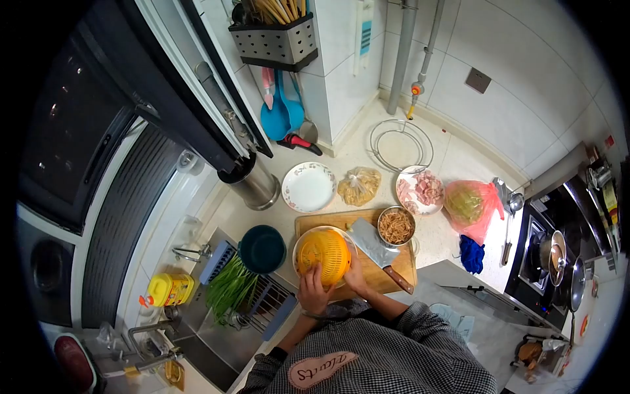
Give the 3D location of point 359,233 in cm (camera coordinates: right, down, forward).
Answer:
(11.2, 8.8, 67.0)

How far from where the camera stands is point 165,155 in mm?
562

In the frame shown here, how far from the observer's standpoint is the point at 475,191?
0.542m

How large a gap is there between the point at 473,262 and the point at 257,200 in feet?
2.763

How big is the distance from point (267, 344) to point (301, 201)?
0.549m

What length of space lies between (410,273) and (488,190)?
39.8 centimetres

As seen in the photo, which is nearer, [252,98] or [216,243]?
[252,98]

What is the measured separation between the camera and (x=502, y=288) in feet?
1.801

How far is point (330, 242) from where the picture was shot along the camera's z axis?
550 mm

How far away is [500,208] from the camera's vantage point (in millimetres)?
517

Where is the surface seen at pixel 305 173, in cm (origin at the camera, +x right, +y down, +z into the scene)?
(-7.5, -12.6, 75.1)

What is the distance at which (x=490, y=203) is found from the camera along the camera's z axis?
0.517 metres

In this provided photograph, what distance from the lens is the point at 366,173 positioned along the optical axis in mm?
717

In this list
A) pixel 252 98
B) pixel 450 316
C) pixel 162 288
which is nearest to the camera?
pixel 162 288

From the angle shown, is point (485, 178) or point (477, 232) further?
point (485, 178)

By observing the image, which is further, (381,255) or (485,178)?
(485,178)

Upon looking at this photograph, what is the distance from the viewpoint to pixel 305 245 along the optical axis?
578mm

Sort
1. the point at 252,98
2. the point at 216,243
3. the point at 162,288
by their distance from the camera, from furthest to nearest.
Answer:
the point at 216,243, the point at 252,98, the point at 162,288

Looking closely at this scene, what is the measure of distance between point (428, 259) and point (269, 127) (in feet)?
2.378

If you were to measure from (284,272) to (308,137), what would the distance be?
0.839 metres

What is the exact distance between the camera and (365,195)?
0.703 m

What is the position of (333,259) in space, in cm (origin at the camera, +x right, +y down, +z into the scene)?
(1.9, 13.5, 51.8)

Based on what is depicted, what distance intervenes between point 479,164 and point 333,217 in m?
0.732
